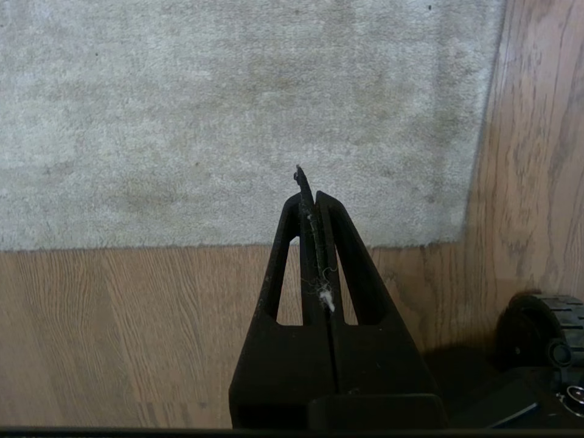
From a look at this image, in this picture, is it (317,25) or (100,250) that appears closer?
(317,25)

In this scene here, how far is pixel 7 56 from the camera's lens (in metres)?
0.434

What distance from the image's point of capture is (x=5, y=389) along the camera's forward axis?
0.640 meters

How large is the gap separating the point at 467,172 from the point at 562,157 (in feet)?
0.394

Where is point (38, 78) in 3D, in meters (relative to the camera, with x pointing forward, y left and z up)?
(0.443, 0.293, 0.162)

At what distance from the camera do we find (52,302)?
56.7 centimetres

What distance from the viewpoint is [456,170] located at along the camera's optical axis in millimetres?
481

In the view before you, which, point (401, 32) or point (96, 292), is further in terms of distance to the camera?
point (96, 292)

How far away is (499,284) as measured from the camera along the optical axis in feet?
1.824

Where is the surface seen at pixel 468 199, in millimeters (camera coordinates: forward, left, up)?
(505, -222, 25)

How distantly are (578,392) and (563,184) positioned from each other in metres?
0.257

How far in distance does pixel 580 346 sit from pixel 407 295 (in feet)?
0.656

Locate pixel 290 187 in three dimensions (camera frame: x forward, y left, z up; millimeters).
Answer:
(491, 3, 39)

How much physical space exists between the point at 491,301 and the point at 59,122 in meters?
0.616

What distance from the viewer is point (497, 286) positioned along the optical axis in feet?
1.829

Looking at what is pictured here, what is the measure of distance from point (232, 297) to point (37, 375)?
1.206ft

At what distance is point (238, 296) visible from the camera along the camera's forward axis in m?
0.558

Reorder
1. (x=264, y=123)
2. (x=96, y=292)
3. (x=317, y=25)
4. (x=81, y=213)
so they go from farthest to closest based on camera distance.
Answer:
1. (x=96, y=292)
2. (x=81, y=213)
3. (x=264, y=123)
4. (x=317, y=25)

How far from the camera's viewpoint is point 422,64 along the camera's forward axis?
440mm

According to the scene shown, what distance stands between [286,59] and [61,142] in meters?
0.288

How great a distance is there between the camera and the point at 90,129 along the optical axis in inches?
18.24

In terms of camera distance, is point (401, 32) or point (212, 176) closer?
point (401, 32)

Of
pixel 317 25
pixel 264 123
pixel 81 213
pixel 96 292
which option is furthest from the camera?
pixel 96 292
